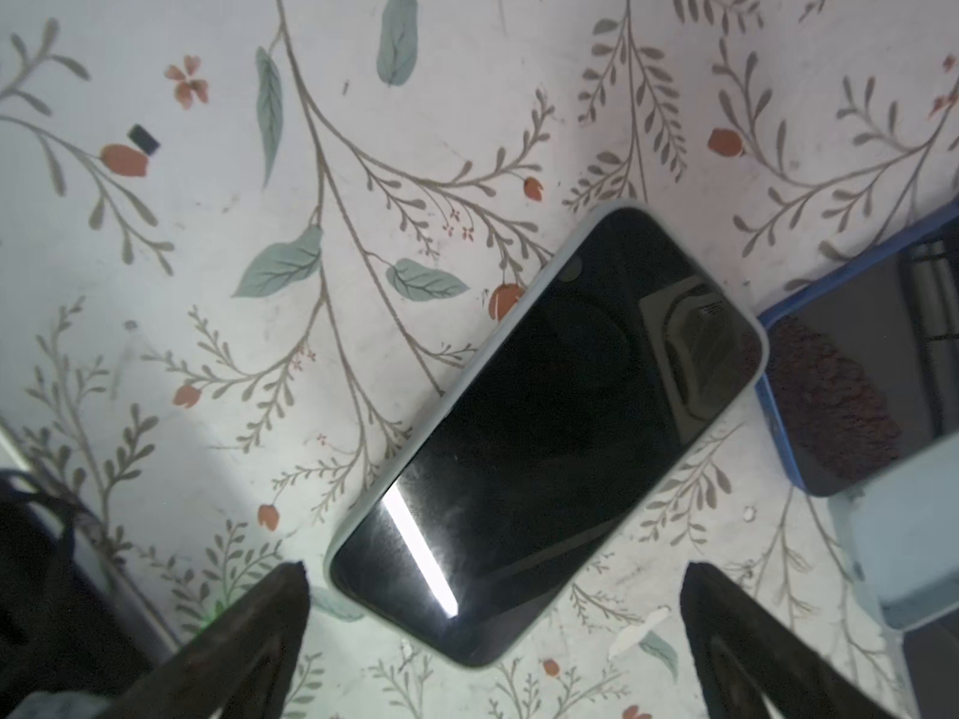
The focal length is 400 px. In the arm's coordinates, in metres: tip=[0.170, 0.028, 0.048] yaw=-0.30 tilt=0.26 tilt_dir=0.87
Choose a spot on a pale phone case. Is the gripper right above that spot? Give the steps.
Pale phone case: pixel (758, 347)
Where the gripper would land: (479, 497)
Error right in the picture ≈ 0.090 m
Error up in the picture ≈ 0.044 m
Picture right, in the arm's axes = (cos(yaw), sin(yaw)) = (cos(-0.30), sin(-0.30)) = (0.955, -0.296)
Picture up, in the arm's axes = (-sin(yaw), cos(yaw)) = (0.296, 0.955)
Move = error right * picture right + error up * picture up = 0.090 * (0.955, -0.296) + 0.044 * (0.296, 0.955) = (0.099, 0.015) m
New position = tip + move = (0.170, 0.028) + (0.099, 0.015) = (0.269, 0.043) m
Distance to move = sqrt(0.099^2 + 0.015^2) = 0.100 m
Lined up (within 0.02 m)? 0.100 >= 0.02, so no
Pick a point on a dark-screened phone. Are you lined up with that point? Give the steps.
Dark-screened phone: pixel (546, 435)
Where the gripper would land: (479, 497)
Error right in the picture ≈ 0.020 m
Error up in the picture ≈ 0.019 m
Picture right, in the arm's axes = (cos(yaw), sin(yaw)) = (cos(-0.30), sin(-0.30)) = (0.955, -0.296)
Picture up, in the arm's axes = (-sin(yaw), cos(yaw)) = (0.296, 0.955)
Move = error right * picture right + error up * picture up = 0.020 * (0.955, -0.296) + 0.019 * (0.296, 0.955) = (0.025, 0.012) m
New position = tip + move = (0.170, 0.028) + (0.025, 0.012) = (0.195, 0.040) m
Distance to move = sqrt(0.025^2 + 0.012^2) = 0.028 m
Lined up (within 0.02 m)? 0.028 >= 0.02, so no
